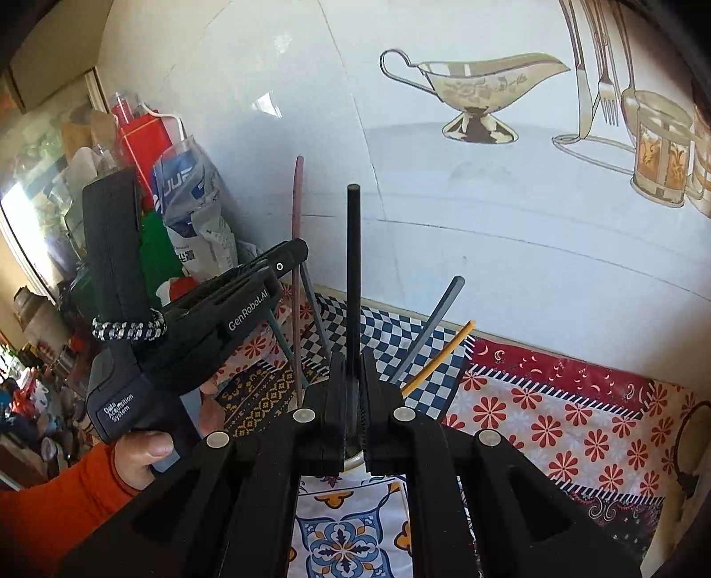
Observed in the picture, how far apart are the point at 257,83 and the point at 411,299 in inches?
12.20

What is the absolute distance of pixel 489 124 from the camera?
14.3cm

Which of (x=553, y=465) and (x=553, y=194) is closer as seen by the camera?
(x=553, y=194)

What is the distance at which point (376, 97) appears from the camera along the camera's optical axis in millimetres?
176

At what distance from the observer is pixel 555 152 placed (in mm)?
125

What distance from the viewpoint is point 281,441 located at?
0.065 meters

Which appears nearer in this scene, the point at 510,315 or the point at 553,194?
the point at 553,194

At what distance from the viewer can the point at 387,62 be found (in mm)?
148

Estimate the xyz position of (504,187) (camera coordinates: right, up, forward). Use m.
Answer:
(0.117, 0.079, 0.170)

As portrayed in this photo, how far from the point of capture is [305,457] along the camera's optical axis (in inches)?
2.59

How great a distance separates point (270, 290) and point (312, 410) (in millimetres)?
72

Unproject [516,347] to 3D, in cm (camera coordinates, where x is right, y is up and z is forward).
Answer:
(18.3, -5.9, 25.3)

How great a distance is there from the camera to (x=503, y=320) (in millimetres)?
256

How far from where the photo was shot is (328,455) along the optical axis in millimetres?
67

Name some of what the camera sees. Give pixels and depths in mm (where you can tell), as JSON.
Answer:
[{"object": "brown handle", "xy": [297, 214]}, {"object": "black stick-like utensil", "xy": [353, 267]}, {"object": "white cup", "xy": [353, 463]}, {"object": "gravy-boat decal", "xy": [480, 89], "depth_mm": 128}, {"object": "grey utensil", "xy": [427, 331], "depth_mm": 171}]

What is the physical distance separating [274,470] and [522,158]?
215 mm

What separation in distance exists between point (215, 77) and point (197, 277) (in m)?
0.279

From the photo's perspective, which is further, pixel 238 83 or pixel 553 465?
pixel 238 83
